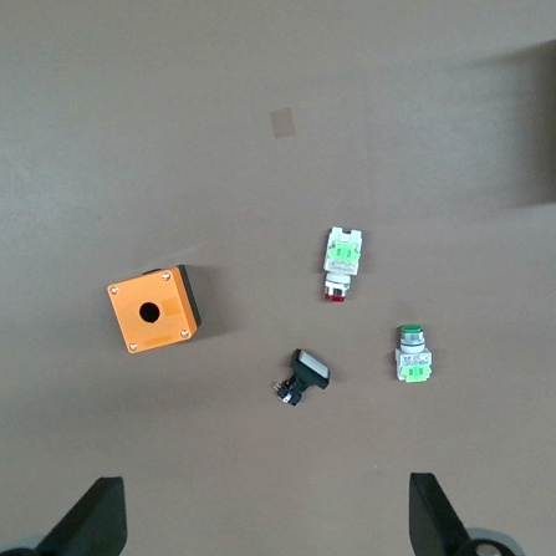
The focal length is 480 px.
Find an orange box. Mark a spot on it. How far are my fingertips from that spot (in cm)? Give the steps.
Where the fingertips would meet: at (270, 486), depth ≈ 16.4 cm
Orange box: at (154, 305), depth ≈ 51.4 cm
Forward = object depth - fingertip depth = 51.4 - 16.4 = 35.0 cm
Right of the fingertips ≈ -14.6 cm
Down from the fingertips ≈ -6.1 cm
Total distance = sqrt(forward^2 + right^2 + down^2) = sqrt(35.0^2 + (-14.6)^2 + (-6.1)^2) = 38.4 cm
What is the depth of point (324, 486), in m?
0.62
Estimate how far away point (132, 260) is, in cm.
56.0
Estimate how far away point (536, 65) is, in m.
0.53
